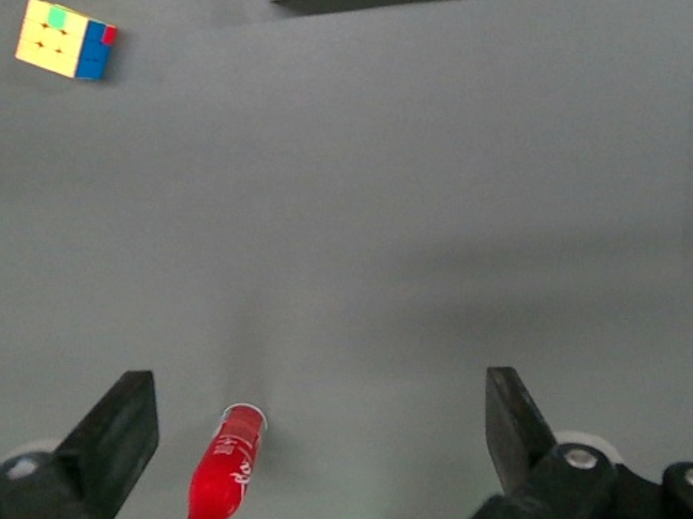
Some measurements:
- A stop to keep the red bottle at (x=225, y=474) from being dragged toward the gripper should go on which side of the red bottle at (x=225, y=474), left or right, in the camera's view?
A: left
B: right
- B
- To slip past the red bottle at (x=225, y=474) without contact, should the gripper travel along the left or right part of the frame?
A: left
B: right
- B
